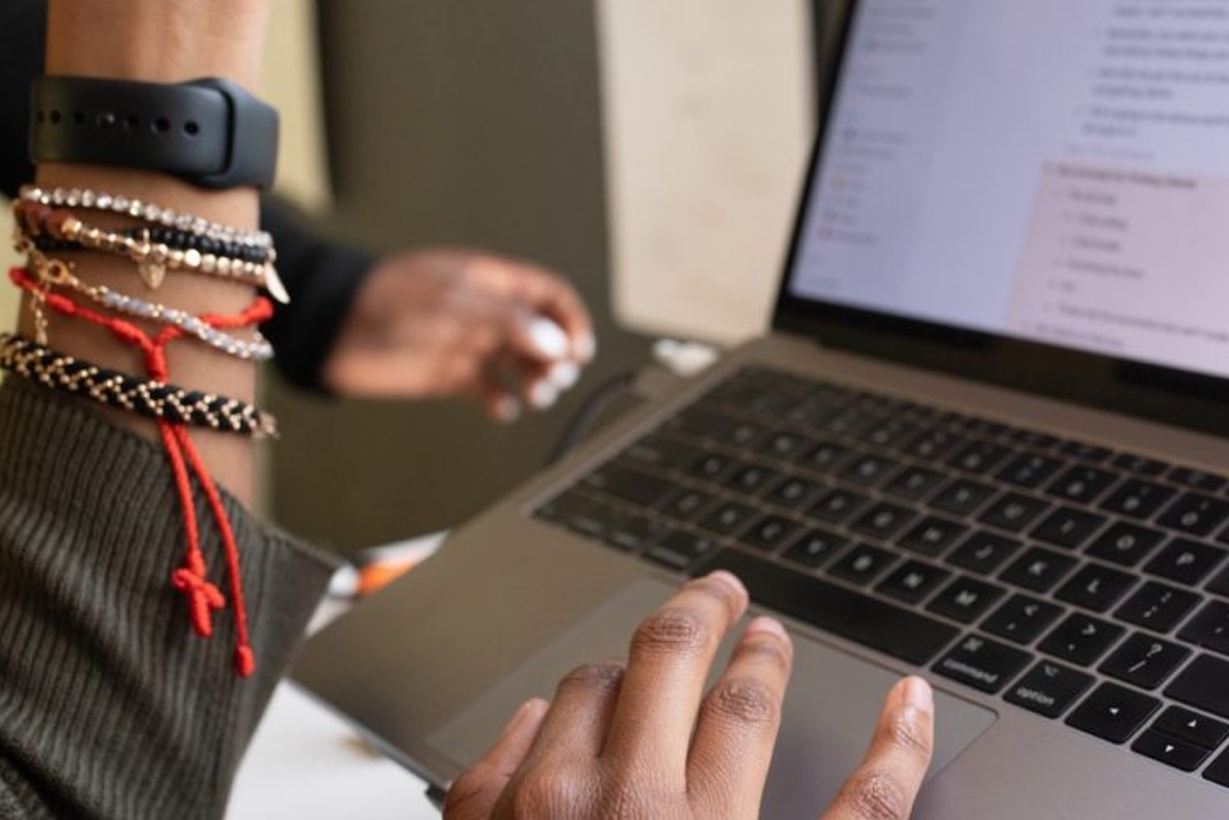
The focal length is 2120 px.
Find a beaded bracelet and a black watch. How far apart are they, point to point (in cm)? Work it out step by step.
Beaded bracelet: at (130, 392), depth ≈ 51.3 cm
Black watch: at (157, 128), depth ≈ 51.3 cm
Difference across the image ≈ 6.4 cm
Depth difference = 51.3 - 51.3 = 0.0 cm
Straight-line distance = √(difference across the image² + depth difference²) = √(6.4² + 0.0²) = 6.4 cm
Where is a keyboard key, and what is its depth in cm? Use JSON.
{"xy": [837, 609], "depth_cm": 56.0}
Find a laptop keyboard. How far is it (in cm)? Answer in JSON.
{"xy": [1038, 563], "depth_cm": 55.0}
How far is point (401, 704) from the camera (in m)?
0.589
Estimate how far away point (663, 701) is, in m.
0.473
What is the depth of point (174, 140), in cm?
51.4
